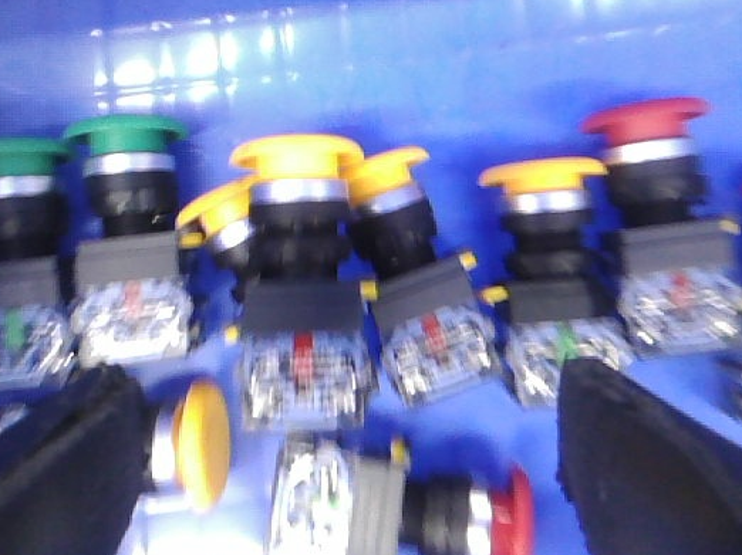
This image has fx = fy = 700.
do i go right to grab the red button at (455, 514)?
Yes.
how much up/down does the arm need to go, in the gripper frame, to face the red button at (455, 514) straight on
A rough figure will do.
Down 75 mm.
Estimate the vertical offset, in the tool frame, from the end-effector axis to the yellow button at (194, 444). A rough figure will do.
Down 54 mm.
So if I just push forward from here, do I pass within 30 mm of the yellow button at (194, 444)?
No.
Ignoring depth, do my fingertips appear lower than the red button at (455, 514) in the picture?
No.
